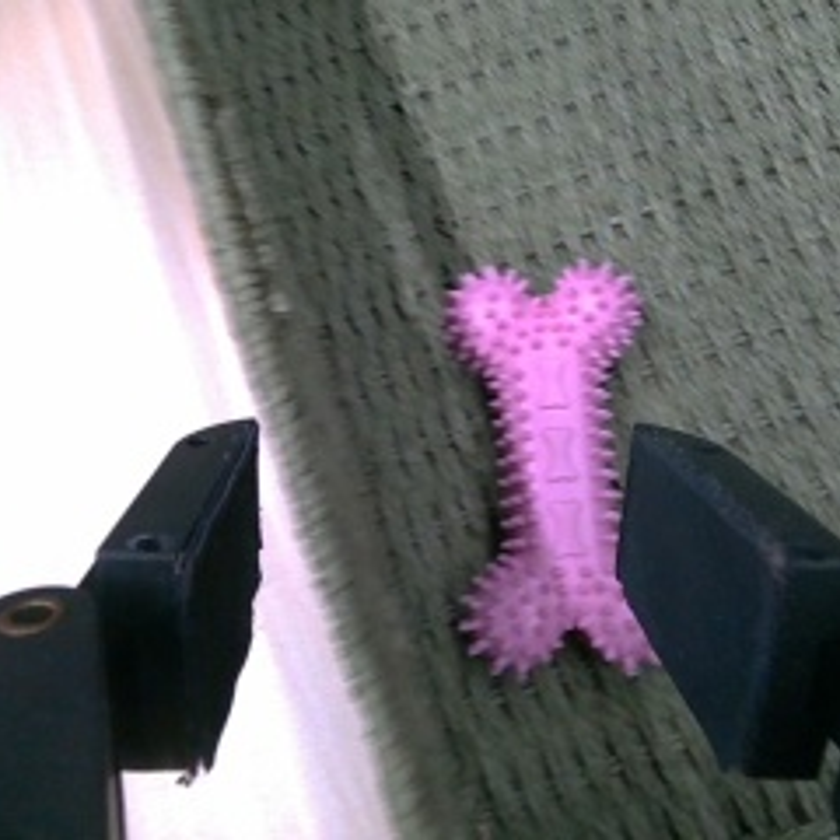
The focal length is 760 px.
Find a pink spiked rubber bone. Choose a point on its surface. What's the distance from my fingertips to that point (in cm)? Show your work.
Where the fingertips would meet: at (425, 478), depth ~ 11.2 cm
Pink spiked rubber bone: at (544, 341), depth ~ 21.8 cm
Forward = object depth - fingertip depth = 21.8 - 11.2 = 10.6 cm
Right of the fingertips ~ 4.3 cm
Down from the fingertips ~ -3.1 cm
Total distance = sqrt(forward**2 + right**2 + down**2) = sqrt(10.6**2 + 4.3**2 + (-3.1)**2) = 11.9 cm
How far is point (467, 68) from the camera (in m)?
0.271
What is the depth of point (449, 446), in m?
0.244
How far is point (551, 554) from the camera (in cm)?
21.2
